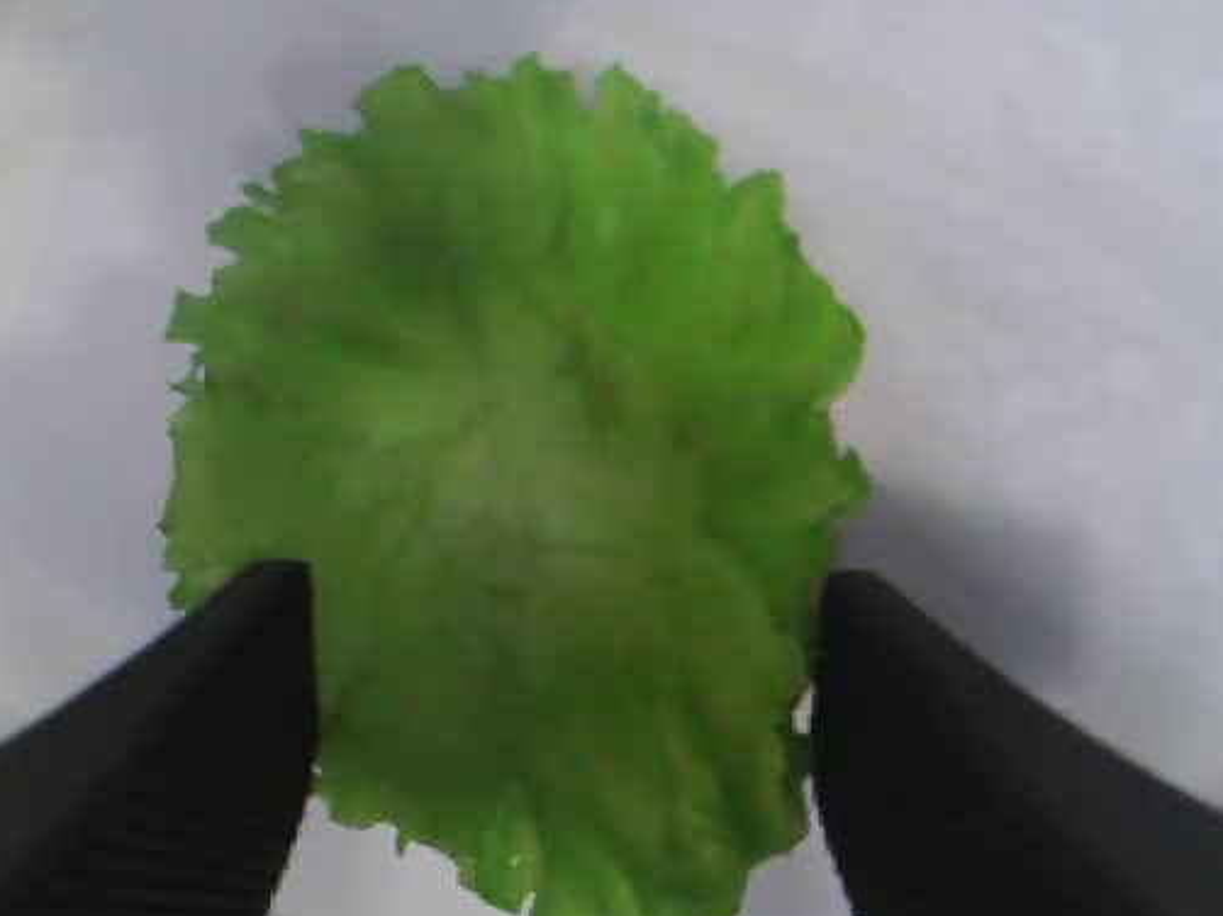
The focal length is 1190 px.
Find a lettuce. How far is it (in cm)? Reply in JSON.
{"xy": [522, 361], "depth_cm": 15.2}
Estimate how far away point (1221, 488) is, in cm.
14.8
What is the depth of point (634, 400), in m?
0.148
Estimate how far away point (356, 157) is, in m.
0.164
